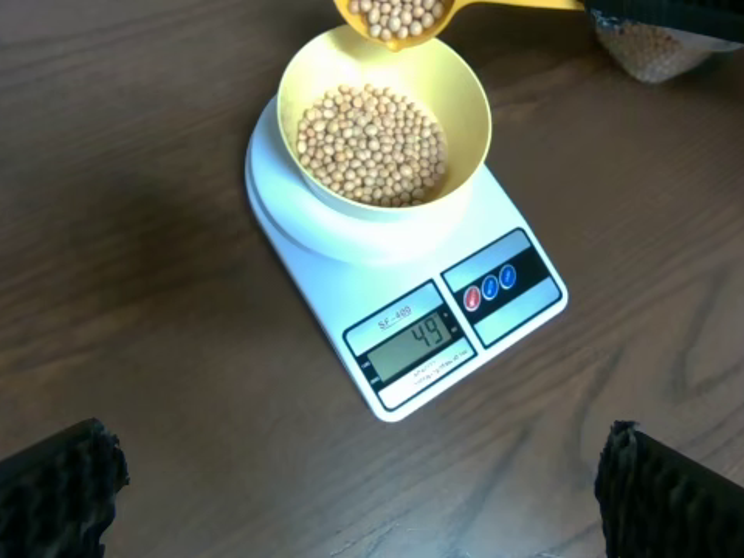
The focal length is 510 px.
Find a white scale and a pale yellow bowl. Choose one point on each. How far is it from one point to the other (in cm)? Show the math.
White scale: at (425, 307), depth ≈ 31.1 cm
Pale yellow bowl: at (425, 72), depth ≈ 30.7 cm
Difference across the image ≈ 14.4 cm
Depth difference = 31.1 - 30.7 = 0.4 cm
Straight-line distance = √(difference across the image² + depth difference²) = √(14.4² + 0.4²) = 14.4 cm
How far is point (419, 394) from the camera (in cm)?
30.0
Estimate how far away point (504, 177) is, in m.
0.369
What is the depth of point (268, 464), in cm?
29.4
